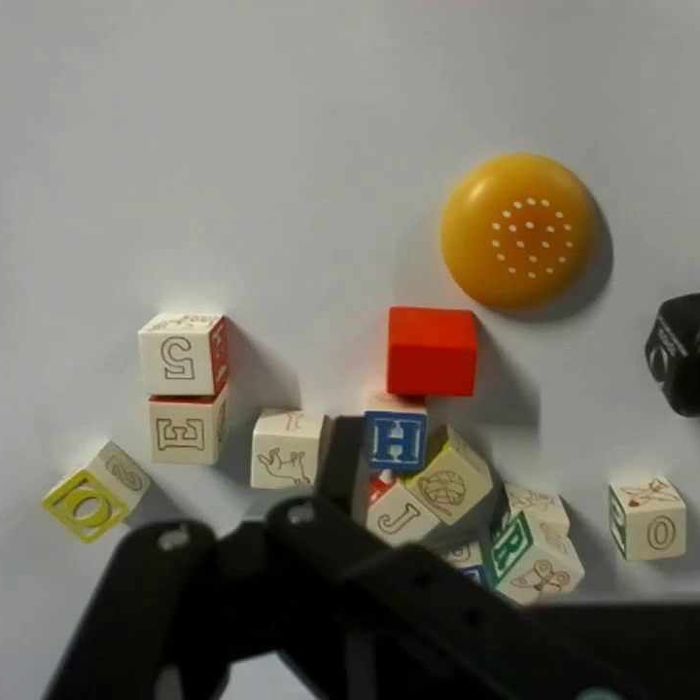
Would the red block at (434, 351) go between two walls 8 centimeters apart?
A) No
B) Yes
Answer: B) Yes
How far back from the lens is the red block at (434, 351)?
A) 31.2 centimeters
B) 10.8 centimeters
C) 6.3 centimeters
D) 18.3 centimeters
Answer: A) 31.2 centimeters
